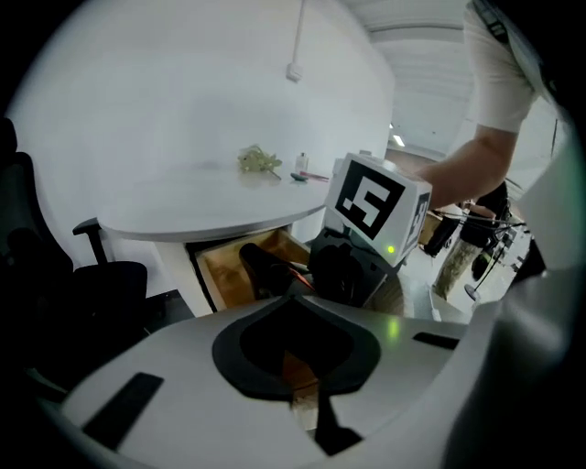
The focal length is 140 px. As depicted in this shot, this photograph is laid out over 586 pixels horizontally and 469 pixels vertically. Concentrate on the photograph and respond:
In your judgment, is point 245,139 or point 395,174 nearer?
point 395,174

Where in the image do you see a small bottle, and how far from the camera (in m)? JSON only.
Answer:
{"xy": [302, 166], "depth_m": 0.696}

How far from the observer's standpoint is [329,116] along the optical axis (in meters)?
0.785

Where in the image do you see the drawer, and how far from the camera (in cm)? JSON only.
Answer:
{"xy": [220, 260], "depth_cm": 26.8}

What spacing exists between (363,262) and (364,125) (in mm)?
1494

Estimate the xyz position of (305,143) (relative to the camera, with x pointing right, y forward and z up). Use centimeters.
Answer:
(7.8, 78.5, 57.2)

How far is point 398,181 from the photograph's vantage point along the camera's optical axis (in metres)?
0.081

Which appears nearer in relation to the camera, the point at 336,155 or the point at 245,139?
the point at 245,139

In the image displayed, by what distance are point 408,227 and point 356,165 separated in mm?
67

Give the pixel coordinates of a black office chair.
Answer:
(102, 274)

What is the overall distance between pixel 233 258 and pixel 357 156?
291 millimetres

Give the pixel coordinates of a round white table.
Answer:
(184,184)

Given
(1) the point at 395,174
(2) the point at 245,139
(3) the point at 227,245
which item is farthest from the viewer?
(2) the point at 245,139

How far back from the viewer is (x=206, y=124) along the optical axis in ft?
1.414

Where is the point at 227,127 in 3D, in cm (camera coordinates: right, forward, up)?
(-29.2, 49.3, 47.1)

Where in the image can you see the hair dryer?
(260,270)

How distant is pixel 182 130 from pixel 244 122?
27.4cm

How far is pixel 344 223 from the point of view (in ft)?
0.427

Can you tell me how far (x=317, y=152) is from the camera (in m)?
0.874

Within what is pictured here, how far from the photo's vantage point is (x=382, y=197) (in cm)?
9.4

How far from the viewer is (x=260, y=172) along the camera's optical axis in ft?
1.569

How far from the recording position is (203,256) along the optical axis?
232 mm

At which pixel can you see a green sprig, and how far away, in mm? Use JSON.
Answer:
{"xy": [258, 161], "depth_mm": 469}
